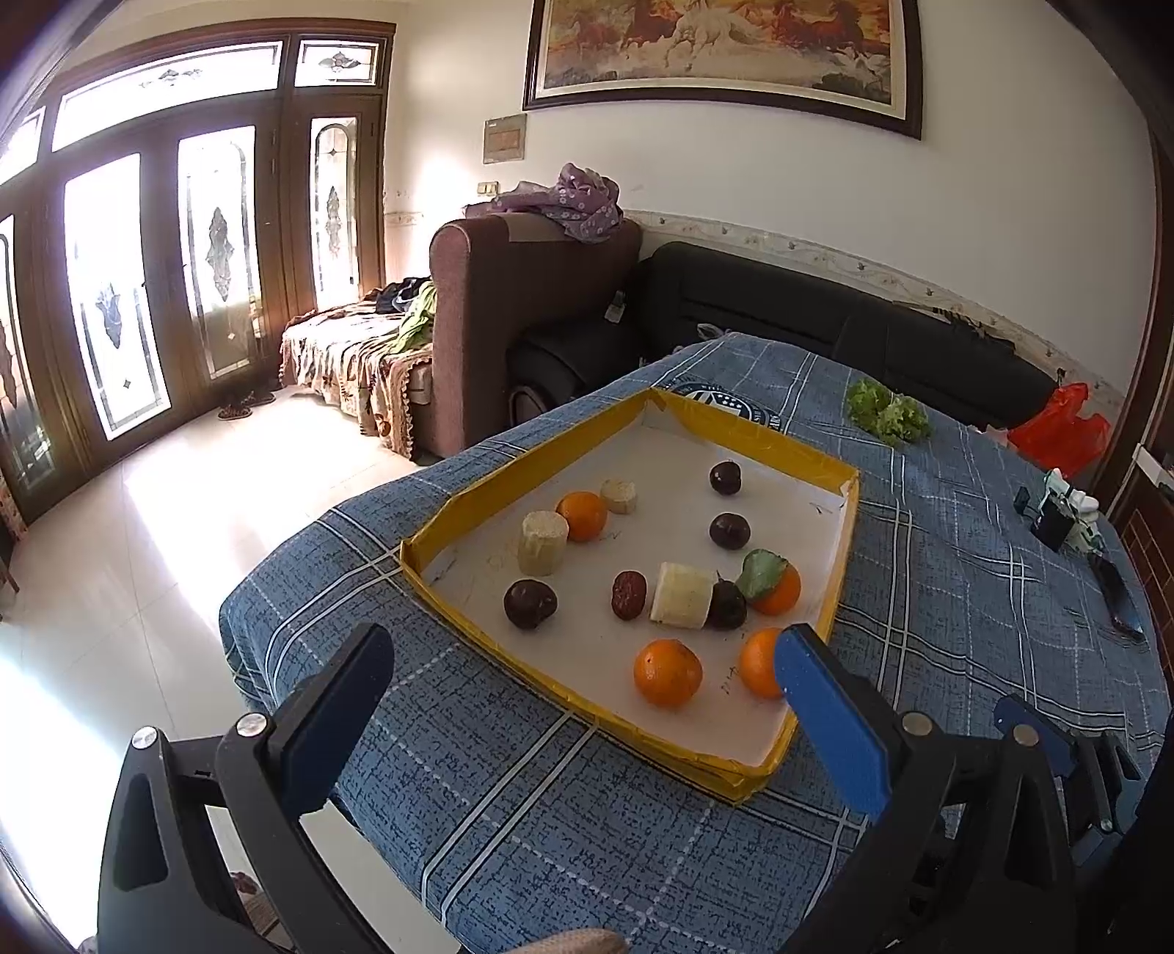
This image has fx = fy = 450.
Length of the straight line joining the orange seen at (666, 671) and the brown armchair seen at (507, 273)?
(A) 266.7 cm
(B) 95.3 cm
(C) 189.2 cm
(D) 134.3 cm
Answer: (D)
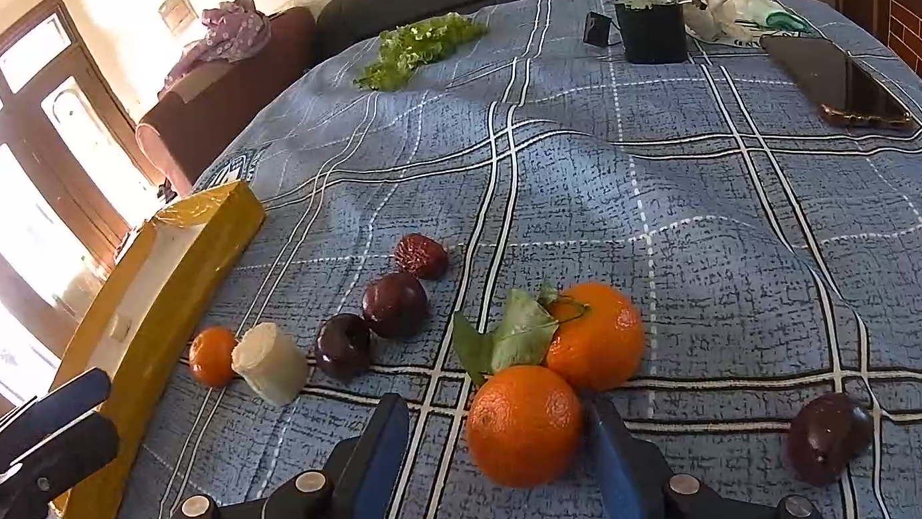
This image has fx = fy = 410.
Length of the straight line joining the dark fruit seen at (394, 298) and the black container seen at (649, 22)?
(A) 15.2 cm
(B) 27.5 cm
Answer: (B)
